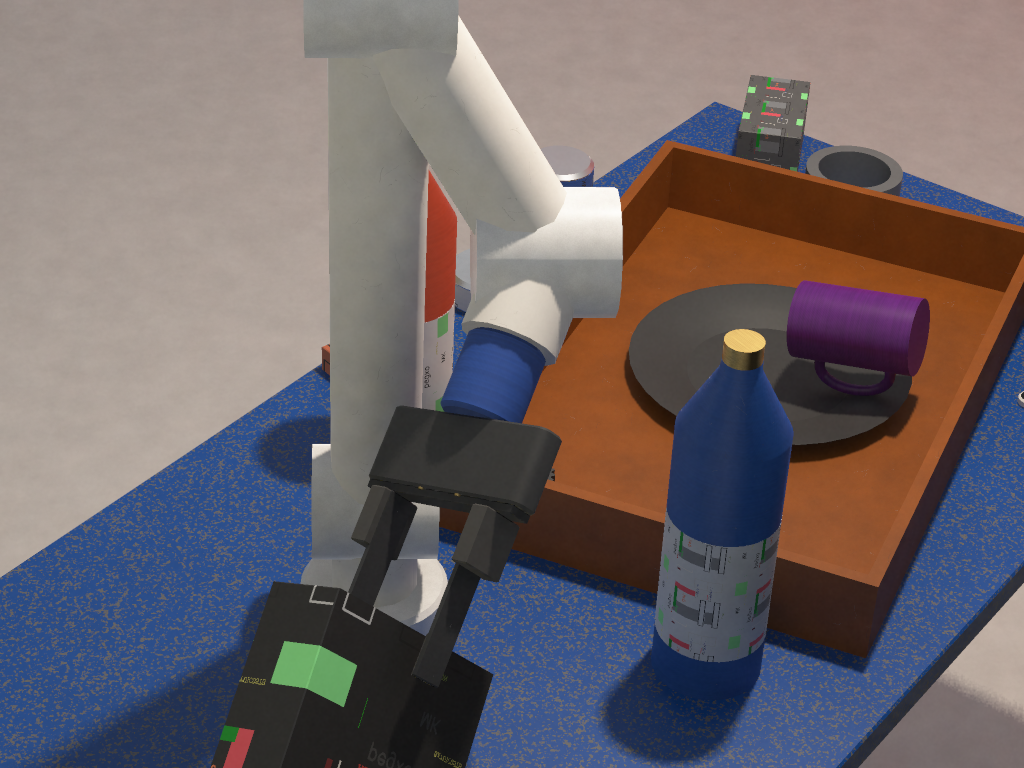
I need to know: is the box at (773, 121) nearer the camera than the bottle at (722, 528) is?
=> Nope.
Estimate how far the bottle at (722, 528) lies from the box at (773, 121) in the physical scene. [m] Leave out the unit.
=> 0.83
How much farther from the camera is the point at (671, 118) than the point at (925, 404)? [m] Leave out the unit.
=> 2.16
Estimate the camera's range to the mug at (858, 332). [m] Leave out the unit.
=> 2.04
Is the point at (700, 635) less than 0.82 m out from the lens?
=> Nope.
